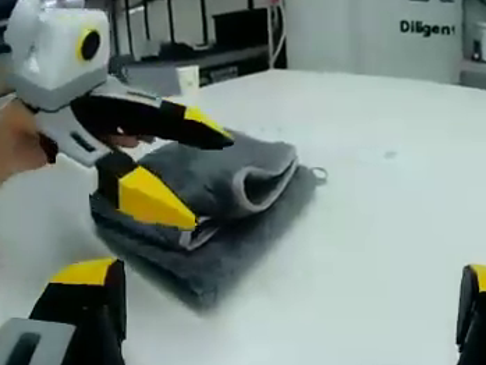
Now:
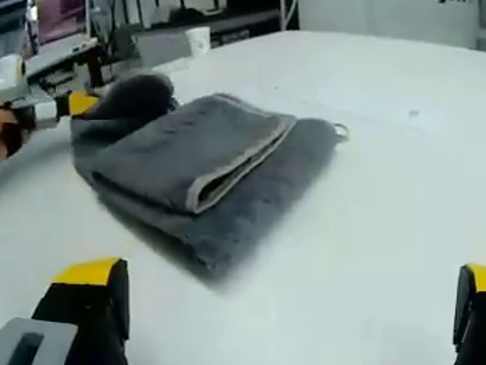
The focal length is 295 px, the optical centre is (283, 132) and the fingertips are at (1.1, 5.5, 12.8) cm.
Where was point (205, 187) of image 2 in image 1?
[198, 225]
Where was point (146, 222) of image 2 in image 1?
[141, 255]
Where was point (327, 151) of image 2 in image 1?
[308, 193]
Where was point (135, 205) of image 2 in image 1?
[131, 242]
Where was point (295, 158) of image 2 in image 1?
[279, 200]
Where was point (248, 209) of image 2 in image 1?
[236, 247]
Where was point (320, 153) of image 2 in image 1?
[302, 196]
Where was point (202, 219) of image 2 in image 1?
[194, 256]
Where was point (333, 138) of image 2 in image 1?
[313, 181]
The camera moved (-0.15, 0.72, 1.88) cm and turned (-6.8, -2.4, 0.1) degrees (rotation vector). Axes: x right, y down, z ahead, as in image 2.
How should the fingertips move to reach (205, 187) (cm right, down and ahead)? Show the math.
In image 1: (198, 225)
Lens distortion: small
With the camera's turn undone = (198, 225) rotated by (6.8, 2.4, -0.1) degrees = (214, 187)
Parallax in x = 214 - 205 = 9 px, too small to triangulate
Depth by eye ≈ 18.5 cm
Right of the camera ≈ -5.1 cm
Down from the camera ≈ 3.5 cm
Offset = (right, down, depth) - fingertips = (-5.1, 3.5, 18.5) - (1.1, 5.5, 12.8) = (-6.2, -2.0, 5.7) cm
If I closed now, would that point be between the fingertips? no
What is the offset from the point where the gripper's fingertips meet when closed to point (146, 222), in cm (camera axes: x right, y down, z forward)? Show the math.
In image 1: (141, 255)
Lens distortion: too large to triangulate
Depth by eye ≈ 18.5 cm
Right of the camera ≈ -9.6 cm
Down from the camera ≈ 6.3 cm
Offset = (right, down, depth) - fingertips = (-9.6, 6.3, 18.5) - (1.1, 5.5, 12.8) = (-10.7, 0.8, 5.7) cm
If I closed now, would that point be between the fingertips? no
